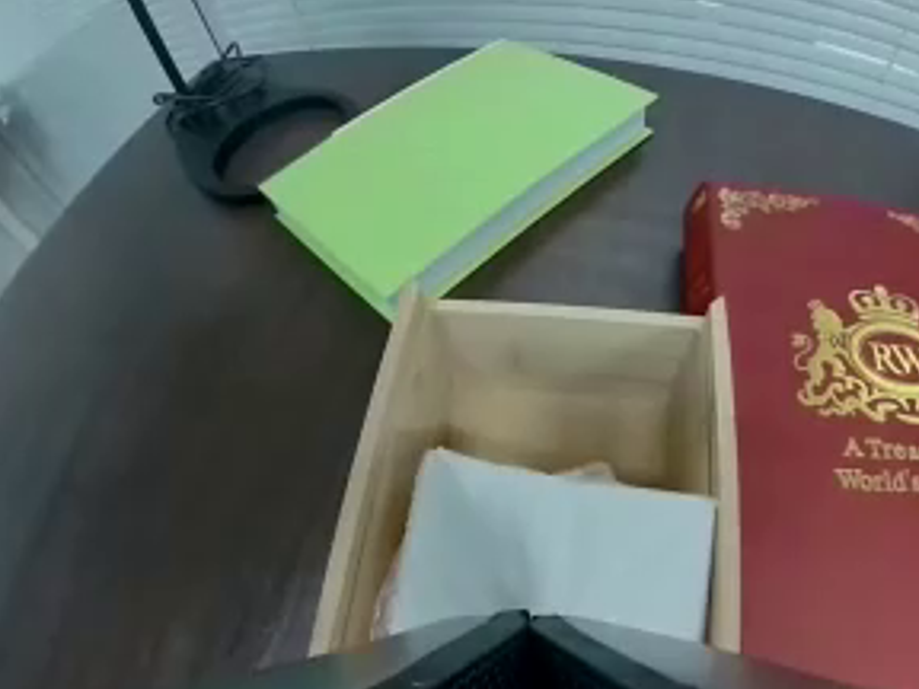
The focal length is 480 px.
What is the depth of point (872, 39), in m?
0.35
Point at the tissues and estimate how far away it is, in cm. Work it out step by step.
Position in the image: (575, 540)
Endpoints: (408, 541), (711, 548)
Size in the image = sqrt((711 - 408)^2 + (548 - 541)^2) = 303 px
Physical size ≈ 8.4 cm
Depth = focal length * physical size / size in the image = 480 * 8.4 / 303 = 13.3 cm
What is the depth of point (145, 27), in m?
0.27
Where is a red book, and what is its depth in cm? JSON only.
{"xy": [907, 467], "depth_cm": 15.1}
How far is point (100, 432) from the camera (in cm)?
23.6
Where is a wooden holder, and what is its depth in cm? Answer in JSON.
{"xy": [362, 515], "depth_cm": 12.7}
